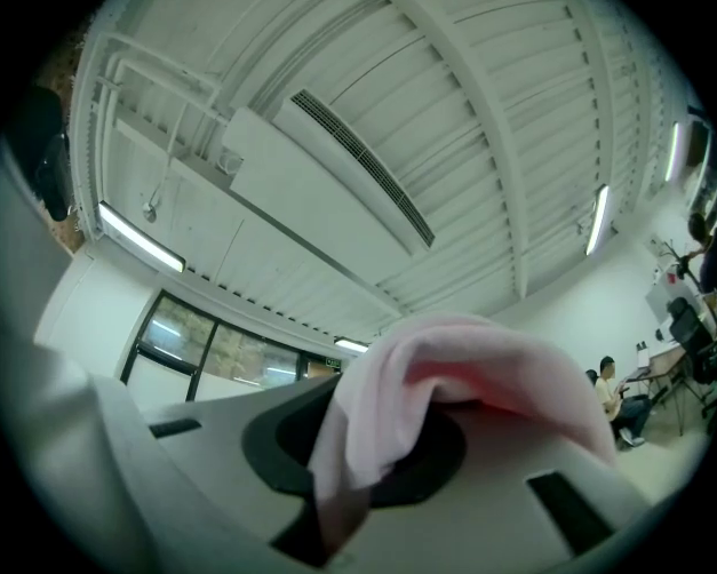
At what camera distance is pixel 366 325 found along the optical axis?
303.1 cm

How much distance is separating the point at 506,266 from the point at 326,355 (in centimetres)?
354.6

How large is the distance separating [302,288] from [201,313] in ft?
5.579

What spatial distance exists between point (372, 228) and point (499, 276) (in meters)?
2.260

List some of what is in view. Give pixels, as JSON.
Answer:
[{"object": "pink garment", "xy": [451, 360]}]

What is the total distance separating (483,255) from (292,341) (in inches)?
127.43

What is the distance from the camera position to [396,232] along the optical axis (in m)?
1.291

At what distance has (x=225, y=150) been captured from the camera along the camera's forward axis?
911 mm

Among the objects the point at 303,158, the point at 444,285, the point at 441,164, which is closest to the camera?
the point at 303,158

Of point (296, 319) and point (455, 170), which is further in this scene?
point (296, 319)

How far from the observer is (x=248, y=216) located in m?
1.198

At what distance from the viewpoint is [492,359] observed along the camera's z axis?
7.0 cm

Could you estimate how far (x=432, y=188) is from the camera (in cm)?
127.2

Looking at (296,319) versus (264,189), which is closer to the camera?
(264,189)

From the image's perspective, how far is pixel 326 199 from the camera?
1.021 m

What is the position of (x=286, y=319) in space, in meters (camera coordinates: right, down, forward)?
(-1.213, 0.553, 2.765)

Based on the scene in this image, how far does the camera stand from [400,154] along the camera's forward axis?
1.080 metres

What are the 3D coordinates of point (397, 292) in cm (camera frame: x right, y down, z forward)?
(53.6, 7.2, 234.1)
